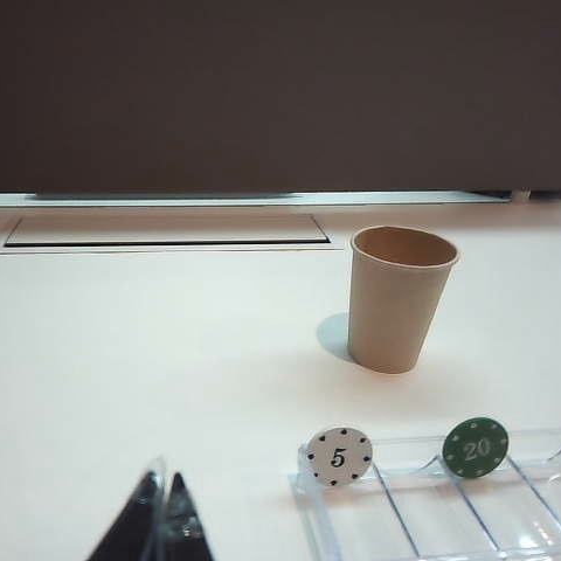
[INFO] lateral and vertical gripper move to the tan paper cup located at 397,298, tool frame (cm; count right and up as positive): 13.2, -10.6
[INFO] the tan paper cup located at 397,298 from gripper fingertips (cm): 30.0
